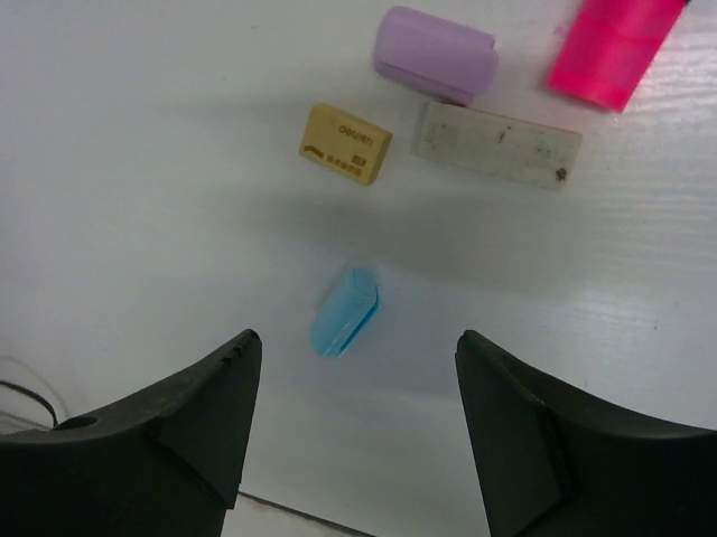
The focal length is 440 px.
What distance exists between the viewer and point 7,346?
0.330 metres

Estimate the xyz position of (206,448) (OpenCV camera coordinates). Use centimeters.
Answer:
(-3.5, 3.9, 9.7)

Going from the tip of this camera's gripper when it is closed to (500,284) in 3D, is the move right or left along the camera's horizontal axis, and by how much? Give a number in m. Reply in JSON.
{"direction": "right", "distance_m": 0.058}

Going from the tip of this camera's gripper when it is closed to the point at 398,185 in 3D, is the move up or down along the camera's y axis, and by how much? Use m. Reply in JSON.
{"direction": "up", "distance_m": 0.059}

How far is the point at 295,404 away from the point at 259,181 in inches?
4.83

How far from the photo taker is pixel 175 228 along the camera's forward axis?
0.232m

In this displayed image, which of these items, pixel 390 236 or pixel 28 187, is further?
pixel 28 187

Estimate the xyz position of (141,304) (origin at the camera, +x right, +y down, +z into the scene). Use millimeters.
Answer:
(-133, 20, 261)

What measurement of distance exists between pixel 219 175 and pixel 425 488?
0.192 meters

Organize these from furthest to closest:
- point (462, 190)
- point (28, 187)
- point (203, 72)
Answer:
point (28, 187) → point (203, 72) → point (462, 190)

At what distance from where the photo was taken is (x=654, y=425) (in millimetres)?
69

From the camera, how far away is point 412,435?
223 millimetres

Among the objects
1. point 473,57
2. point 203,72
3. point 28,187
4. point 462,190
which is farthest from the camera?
point 28,187

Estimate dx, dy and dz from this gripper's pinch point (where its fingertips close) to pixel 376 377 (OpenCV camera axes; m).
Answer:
(0.008, 0.029, 0.070)

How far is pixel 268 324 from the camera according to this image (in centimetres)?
23.1

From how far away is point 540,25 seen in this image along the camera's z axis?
0.481 ft

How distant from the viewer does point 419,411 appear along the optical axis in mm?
216

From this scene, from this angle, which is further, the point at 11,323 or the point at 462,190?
the point at 11,323

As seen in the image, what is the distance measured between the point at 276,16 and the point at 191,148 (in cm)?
7.4

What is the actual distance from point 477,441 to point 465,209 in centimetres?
9.0

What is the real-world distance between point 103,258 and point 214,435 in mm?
204

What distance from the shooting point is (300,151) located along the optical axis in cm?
18.0

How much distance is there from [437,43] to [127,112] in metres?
0.158

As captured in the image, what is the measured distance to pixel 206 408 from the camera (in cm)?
9.7

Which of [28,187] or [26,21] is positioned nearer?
[26,21]

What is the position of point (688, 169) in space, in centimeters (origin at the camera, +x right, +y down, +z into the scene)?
(10.8, -3.4, 14.5)

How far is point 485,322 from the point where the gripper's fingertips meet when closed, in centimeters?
6.7
